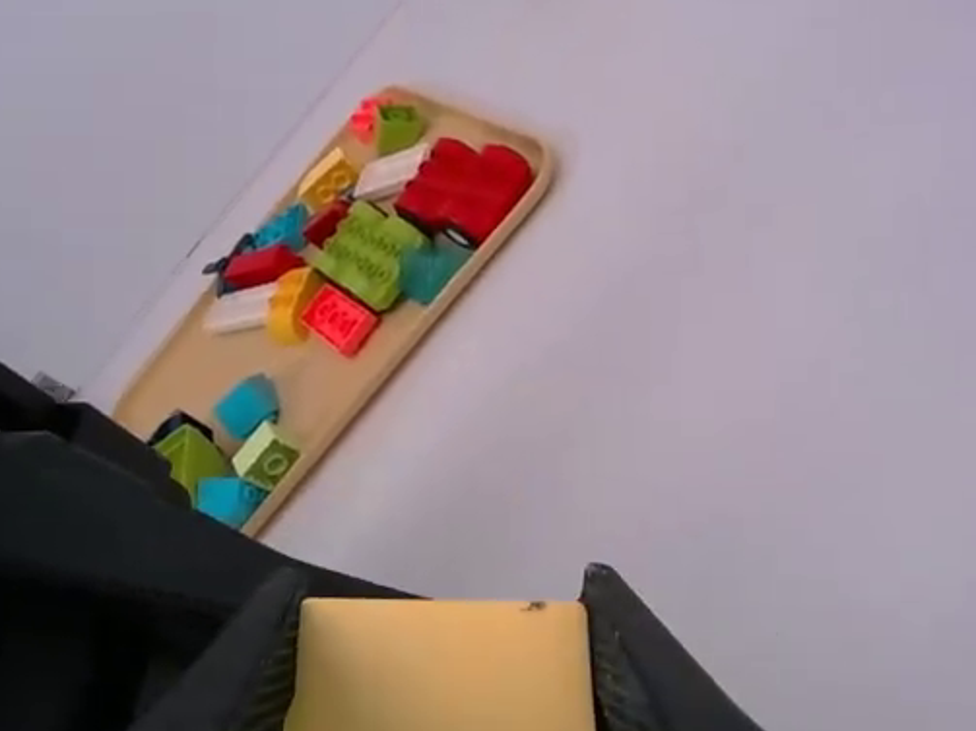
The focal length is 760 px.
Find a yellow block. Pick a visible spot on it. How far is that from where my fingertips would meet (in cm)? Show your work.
Where the fingertips would meet: at (442, 609), depth ≈ 9.5 cm
Yellow block: at (420, 695), depth ≈ 7.9 cm
Ahead = object depth - fingertip depth = 7.9 - 9.5 = -1.6 cm
Right of the fingertips ≈ -0.2 cm
Down from the fingertips ≈ 0.3 cm
Straight-line distance = sqrt(ahead^2 + right^2 + down^2) = sqrt((-1.6)^2 + (-0.2)^2 + 0.3^2) = 1.6 cm
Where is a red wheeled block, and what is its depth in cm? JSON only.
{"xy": [255, 268], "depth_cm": 57.4}
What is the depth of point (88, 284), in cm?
70.8
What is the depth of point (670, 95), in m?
0.424
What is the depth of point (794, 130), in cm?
35.5
